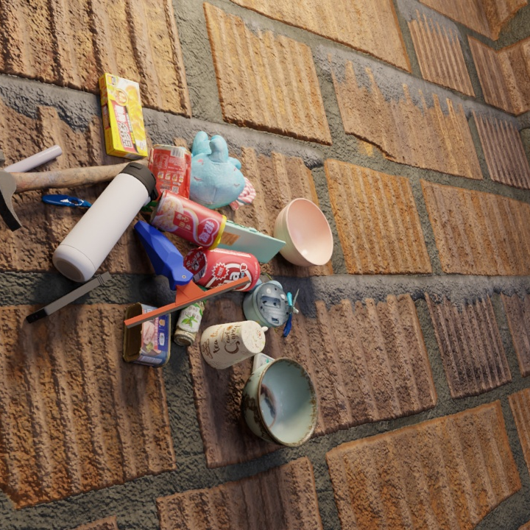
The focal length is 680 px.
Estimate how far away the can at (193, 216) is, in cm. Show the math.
Edges: (156, 207), (222, 235)
Real size: about 12.5 cm
Size in pixels = sqrt((222 - 156)^2 + (235 - 207)^2) = 72 px
Distance from the camera = focal length * real size / size in pixels = 680 * 12.5 / 72 = 118.1 cm
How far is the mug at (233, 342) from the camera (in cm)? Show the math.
Edges: (199, 349), (265, 340)
Real size: about 12.0 cm
Size in pixels = sqrt((265 - 199)^2 + (349 - 340)^2) = 67 px
Distance from the camera = focal length * real size / size in pixels = 680 * 12.0 / 67 = 121.8 cm
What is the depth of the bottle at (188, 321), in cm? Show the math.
Edges: (199, 301), (186, 346)
Real size: about 8.3 cm
Size in pixels = sqrt((199 - 186)^2 + (346 - 301)^2) = 47 px
Distance from the camera = focal length * real size / size in pixels = 680 * 8.3 / 47 = 120.1 cm
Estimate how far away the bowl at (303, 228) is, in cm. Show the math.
Edges: (303, 197), (303, 266)
Real size: about 14.7 cm
Size in pixels = 266 - 197 = 69 px
Distance from the camera = focal length * real size / size in pixels = 680 * 14.7 / 69 = 144.9 cm
